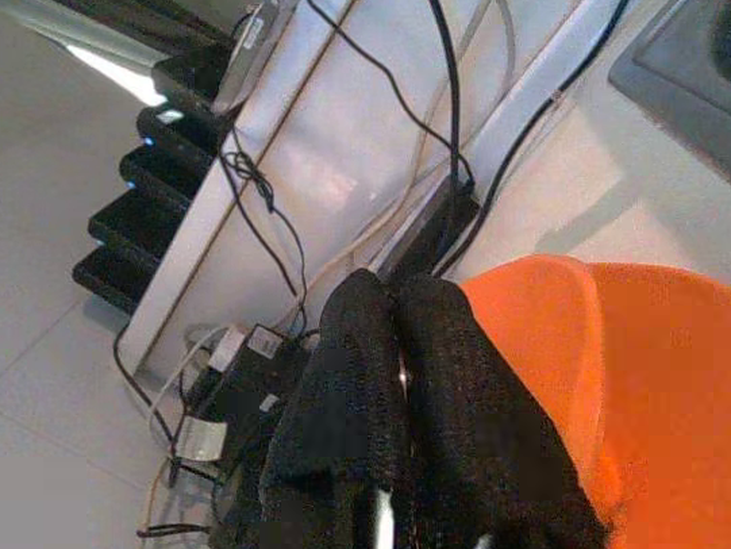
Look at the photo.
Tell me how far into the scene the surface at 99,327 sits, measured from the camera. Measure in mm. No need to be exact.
From where the picture was taken, the surface at 99,327 is about 762 mm away.
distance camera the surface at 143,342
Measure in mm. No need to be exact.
From where the picture was taken, the surface at 143,342 is about 705 mm away.
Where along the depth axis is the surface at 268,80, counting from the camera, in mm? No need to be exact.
From the lens, the surface at 268,80 is about 509 mm away.
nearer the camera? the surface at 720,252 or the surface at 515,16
Comparing the surface at 720,252 and the surface at 515,16, the smaller distance from the camera belongs to the surface at 720,252.
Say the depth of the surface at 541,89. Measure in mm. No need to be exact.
From the lens, the surface at 541,89 is about 486 mm away.
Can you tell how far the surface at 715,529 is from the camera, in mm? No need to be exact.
The surface at 715,529 appears at a camera distance of 151 mm.
